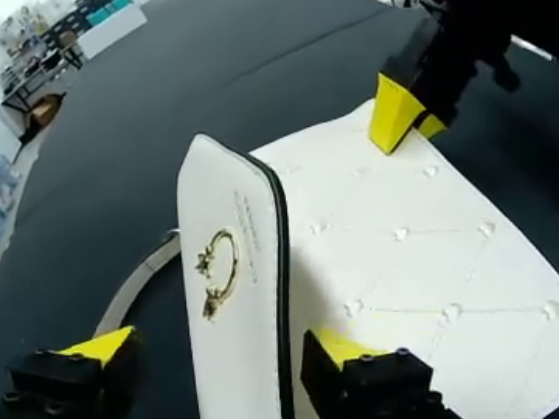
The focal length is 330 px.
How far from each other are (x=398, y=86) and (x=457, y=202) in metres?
0.066

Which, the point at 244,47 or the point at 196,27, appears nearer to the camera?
the point at 244,47

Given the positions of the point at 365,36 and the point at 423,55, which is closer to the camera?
the point at 423,55

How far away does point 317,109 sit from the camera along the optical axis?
0.967 feet

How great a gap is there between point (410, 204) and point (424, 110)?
0.055m

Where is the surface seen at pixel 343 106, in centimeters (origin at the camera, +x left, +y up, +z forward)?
(-6.1, 9.3, 28.5)

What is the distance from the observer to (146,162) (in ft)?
1.110

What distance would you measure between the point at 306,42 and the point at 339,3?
0.167 metres

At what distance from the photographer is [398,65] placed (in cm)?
15.8

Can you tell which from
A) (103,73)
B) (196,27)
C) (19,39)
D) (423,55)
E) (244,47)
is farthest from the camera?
(19,39)

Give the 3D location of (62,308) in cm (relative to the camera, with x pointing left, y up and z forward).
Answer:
(18.7, -8.8, 23.4)

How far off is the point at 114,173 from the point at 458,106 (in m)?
0.368

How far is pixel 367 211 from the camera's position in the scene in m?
0.159

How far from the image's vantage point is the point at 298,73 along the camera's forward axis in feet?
1.157

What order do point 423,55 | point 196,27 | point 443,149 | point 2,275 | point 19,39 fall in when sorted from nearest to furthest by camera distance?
point 423,55 → point 443,149 → point 2,275 → point 196,27 → point 19,39

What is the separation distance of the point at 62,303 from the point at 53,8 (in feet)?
18.017

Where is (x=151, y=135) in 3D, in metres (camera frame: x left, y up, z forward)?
(0.155, 0.093, 0.377)

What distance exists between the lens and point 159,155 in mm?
336

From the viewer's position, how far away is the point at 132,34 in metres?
1.063

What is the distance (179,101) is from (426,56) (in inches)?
13.72

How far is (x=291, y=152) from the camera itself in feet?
0.667

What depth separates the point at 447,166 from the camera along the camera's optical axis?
0.156 metres

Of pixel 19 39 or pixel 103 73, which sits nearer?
pixel 103 73
